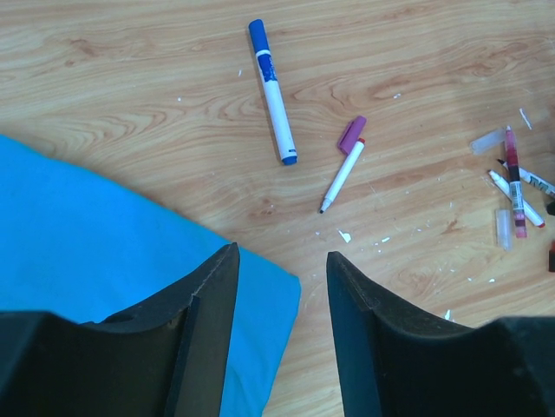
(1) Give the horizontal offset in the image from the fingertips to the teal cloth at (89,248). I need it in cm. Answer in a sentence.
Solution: Lining my fingers up with the teal cloth at (89,248) takes a sideways move of 16cm to the left.
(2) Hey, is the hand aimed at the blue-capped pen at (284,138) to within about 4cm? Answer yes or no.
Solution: No.
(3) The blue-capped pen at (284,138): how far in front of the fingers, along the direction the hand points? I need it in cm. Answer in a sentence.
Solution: The along-axis distance from the fingertips to the blue-capped pen at (284,138) works out to 18cm.
